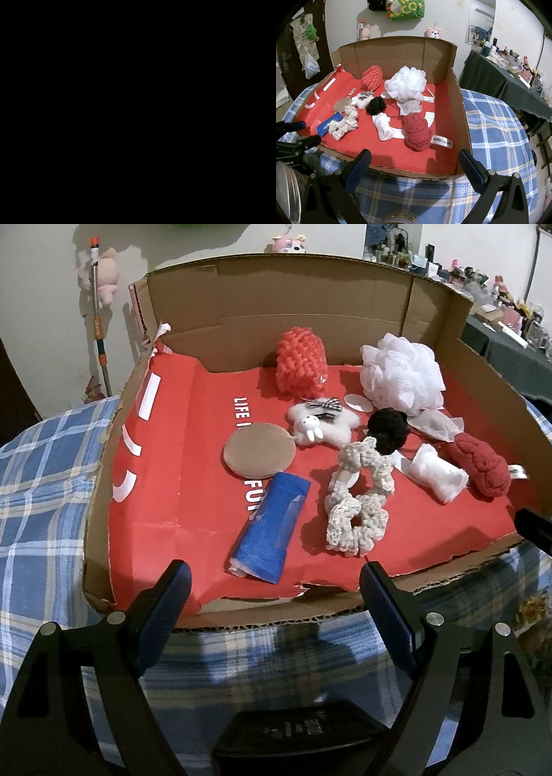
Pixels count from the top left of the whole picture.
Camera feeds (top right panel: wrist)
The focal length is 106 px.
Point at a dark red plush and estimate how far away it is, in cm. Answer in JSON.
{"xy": [417, 132], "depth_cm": 16.0}
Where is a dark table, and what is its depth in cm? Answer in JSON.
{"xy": [500, 82], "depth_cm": 46.0}
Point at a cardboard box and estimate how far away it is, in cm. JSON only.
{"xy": [459, 103], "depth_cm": 15.8}
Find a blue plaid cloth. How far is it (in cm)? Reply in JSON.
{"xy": [497, 131], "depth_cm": 19.8}
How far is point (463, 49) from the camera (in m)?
0.849
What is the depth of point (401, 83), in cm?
20.4
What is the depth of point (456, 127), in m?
0.155
